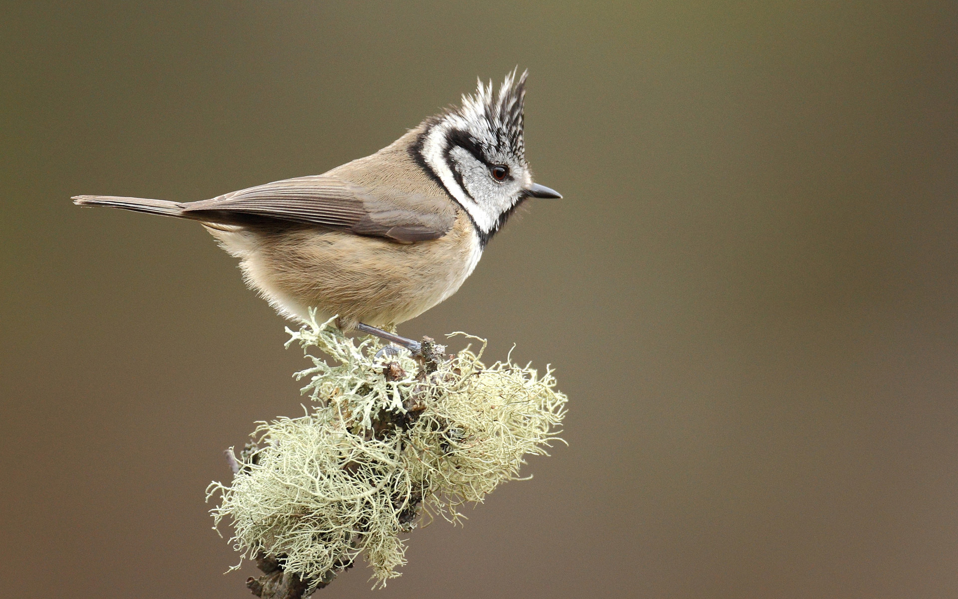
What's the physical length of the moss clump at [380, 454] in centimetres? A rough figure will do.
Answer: It measures roughly 8cm.
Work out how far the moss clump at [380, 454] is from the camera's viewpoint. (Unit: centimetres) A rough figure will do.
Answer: Its depth is about 21cm.
